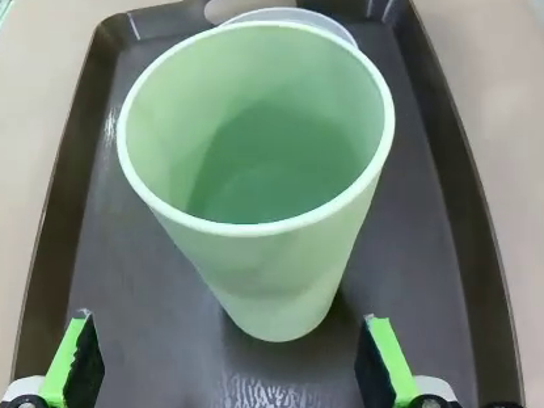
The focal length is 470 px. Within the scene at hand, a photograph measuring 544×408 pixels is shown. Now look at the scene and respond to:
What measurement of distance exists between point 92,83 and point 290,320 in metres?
0.267

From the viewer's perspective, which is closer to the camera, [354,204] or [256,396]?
[354,204]

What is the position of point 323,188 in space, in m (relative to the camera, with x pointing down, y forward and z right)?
(-0.007, 0.226, 0.024)

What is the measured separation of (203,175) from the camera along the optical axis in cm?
21.2

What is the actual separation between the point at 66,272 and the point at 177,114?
17.3 cm

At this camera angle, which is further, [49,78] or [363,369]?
[49,78]

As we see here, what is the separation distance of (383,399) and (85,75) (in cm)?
34.7

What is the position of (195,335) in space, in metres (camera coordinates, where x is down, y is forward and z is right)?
(0.078, 0.272, -0.044)

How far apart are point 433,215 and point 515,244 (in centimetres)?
6.2

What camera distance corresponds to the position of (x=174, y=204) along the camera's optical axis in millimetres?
189

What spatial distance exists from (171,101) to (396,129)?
0.212m

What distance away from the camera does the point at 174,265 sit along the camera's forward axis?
296mm

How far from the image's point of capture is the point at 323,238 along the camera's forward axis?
13.6cm

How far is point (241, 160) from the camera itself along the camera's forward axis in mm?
223

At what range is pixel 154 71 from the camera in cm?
15.6

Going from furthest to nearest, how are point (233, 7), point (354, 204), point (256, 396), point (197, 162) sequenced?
1. point (233, 7)
2. point (256, 396)
3. point (197, 162)
4. point (354, 204)

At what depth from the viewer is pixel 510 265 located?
0.283 metres

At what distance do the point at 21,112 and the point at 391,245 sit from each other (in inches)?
13.32

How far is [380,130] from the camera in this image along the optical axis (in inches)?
5.74

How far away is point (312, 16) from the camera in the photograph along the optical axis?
0.330 meters

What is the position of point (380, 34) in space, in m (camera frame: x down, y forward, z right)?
(-0.147, 0.394, 0.098)

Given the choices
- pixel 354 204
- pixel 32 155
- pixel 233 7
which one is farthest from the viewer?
pixel 233 7

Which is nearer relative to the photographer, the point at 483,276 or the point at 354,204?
the point at 354,204
